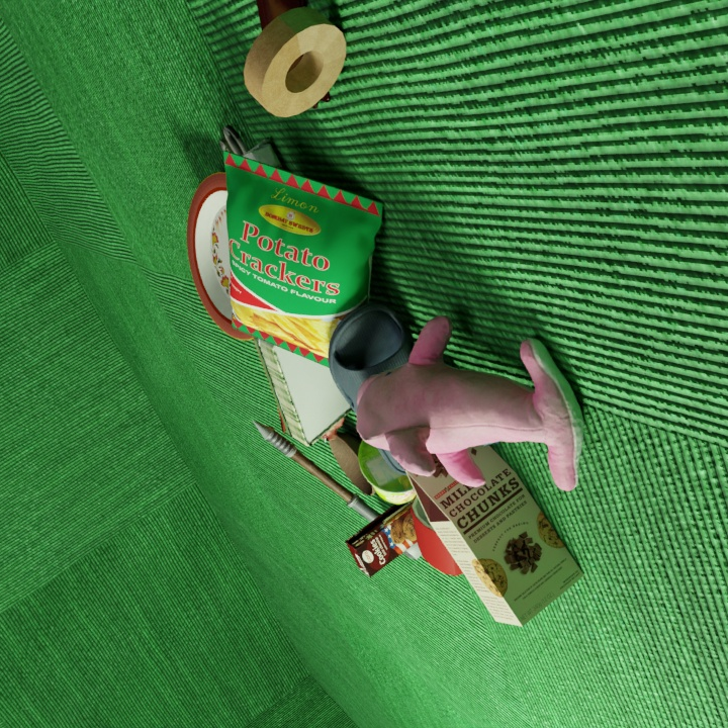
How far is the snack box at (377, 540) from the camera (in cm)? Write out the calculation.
Opposite edges: (351, 555), (414, 521)
Real size ≈ 9.9 cm
Size in the image = sqrt((414 - 351)^2 + (555 - 521)^2) = 72 px
Focal length ≈ 930 px
Distance from the camera = focal length * real size / size in the image = 930 * 9.9 / 72 = 127.9 cm
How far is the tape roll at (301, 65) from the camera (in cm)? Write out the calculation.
Opposite edges: (283, 0), (283, 117)
Real size ≈ 10.5 cm
Size in the image = 117 - 0 = 117 px
Distance from the camera = focal length * real size / size in the image = 930 * 10.5 / 117 = 83.5 cm
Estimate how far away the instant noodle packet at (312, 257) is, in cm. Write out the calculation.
Opposite edges: (316, 180), (316, 359)
Real size ≈ 20.5 cm
Size in the image = 359 - 180 = 179 px
Distance from the camera = focal length * real size / size in the image = 930 * 20.5 / 179 = 106.5 cm
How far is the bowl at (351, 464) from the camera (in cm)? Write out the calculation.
Opposite edges: (342, 432), (363, 493)
Real size ≈ 10.3 cm
Size in the image = sqrt((363 - 342)^2 + (493 - 432)^2) = 65 px
Distance from the camera = focal length * real size / size in the image = 930 * 10.3 / 65 = 147.4 cm
